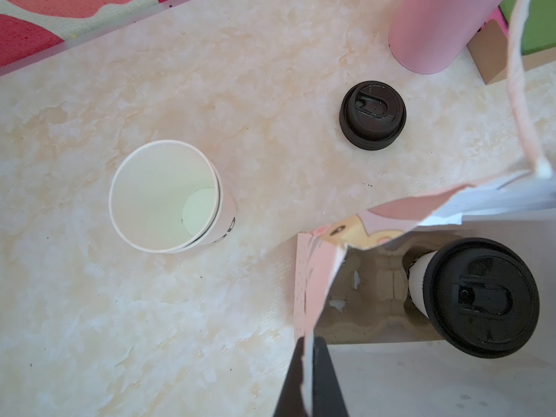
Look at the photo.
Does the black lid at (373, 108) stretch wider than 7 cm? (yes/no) yes
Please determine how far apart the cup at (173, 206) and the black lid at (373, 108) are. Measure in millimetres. 272
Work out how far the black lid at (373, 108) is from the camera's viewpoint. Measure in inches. 13.5
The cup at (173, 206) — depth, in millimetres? 293
